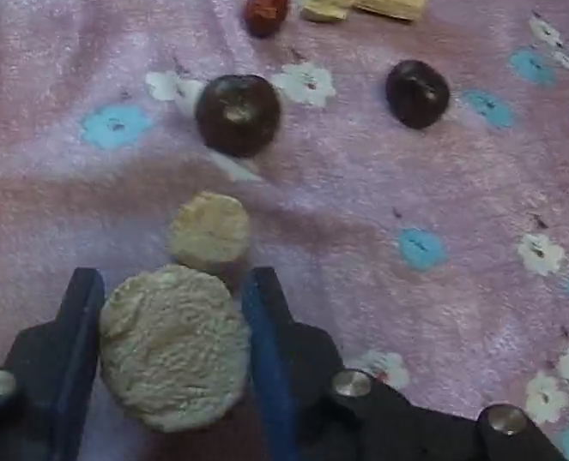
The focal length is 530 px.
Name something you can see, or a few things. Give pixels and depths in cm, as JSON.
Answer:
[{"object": "pale round slice", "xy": [175, 357], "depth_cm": 10.3}]

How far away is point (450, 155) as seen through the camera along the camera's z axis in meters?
0.20

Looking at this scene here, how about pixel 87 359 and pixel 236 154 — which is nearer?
pixel 87 359

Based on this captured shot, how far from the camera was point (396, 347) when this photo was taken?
0.511ft

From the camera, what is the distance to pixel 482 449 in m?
0.07

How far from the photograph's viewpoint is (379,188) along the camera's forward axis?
7.06 inches

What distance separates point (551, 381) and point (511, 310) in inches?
1.21

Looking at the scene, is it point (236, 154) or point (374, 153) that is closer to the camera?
point (236, 154)

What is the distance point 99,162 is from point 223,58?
0.07 meters

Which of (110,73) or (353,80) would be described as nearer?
(110,73)

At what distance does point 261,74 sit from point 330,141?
37 mm

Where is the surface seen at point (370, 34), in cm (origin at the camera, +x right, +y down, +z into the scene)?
(3.9, -8.2, 21.5)

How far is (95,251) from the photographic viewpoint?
14.5 cm

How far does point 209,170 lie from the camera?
15.8 centimetres

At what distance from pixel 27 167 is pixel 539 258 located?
182mm

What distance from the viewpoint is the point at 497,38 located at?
242 mm

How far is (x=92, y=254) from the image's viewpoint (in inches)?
5.68

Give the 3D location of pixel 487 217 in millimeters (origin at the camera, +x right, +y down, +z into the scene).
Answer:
(76, -3, 186)
